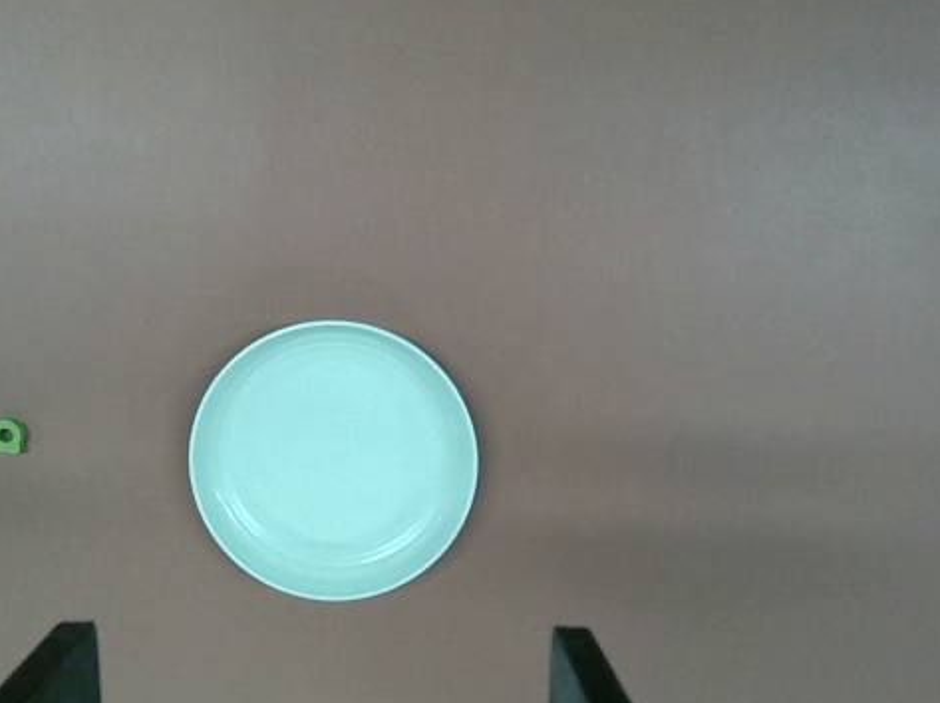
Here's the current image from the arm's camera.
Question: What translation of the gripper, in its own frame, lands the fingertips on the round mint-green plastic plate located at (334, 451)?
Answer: 2.0 centimetres left, 4.7 centimetres down, 38.3 centimetres forward

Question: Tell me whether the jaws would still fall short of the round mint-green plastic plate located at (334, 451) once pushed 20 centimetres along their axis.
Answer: yes

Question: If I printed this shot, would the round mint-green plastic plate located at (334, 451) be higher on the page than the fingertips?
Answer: yes

